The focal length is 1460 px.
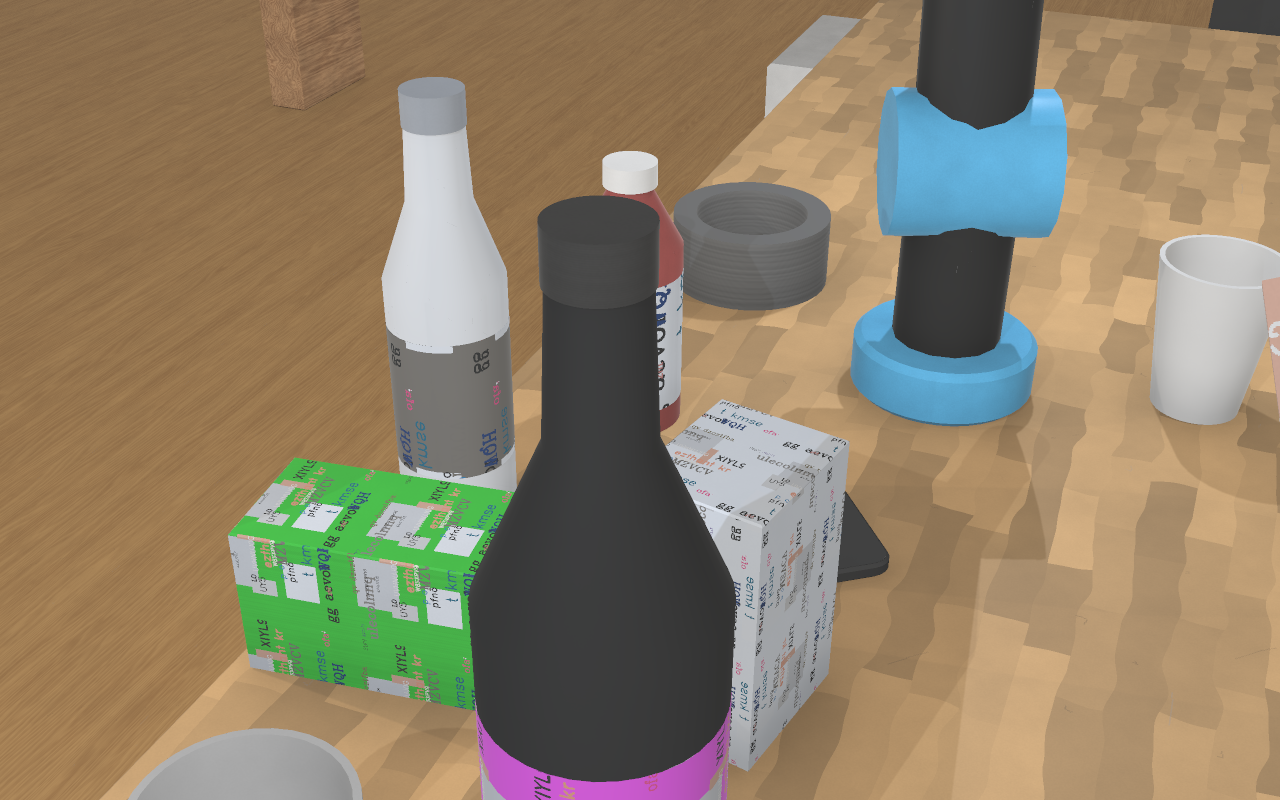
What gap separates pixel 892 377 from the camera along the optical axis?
0.845 meters

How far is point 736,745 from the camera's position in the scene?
607 millimetres

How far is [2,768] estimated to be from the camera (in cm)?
167.5

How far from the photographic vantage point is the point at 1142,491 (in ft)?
2.599

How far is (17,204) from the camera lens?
10.093 feet

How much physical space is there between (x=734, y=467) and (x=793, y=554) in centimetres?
4.2

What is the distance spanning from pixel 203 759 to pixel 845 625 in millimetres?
315

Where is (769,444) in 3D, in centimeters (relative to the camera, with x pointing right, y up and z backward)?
(5.3, -1.8, -59.6)

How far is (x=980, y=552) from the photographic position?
74.4 cm

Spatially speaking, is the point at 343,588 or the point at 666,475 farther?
the point at 343,588

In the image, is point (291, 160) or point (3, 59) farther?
point (3, 59)

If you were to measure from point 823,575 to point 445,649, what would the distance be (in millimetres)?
165

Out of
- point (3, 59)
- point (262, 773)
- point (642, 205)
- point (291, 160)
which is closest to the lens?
point (642, 205)

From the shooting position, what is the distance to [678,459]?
586 millimetres

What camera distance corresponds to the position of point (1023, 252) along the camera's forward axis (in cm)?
105.6

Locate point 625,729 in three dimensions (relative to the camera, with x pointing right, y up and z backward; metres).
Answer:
(-0.004, -0.089, -0.393)

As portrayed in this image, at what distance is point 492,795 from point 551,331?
0.150 m
